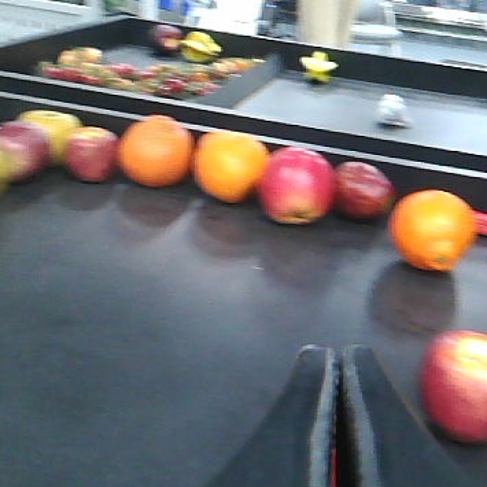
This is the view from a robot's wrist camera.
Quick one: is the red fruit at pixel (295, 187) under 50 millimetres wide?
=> No.
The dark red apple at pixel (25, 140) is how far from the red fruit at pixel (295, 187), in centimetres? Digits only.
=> 35.2
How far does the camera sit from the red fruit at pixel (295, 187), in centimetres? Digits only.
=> 82.5
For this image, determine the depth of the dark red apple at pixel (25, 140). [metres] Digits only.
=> 0.865
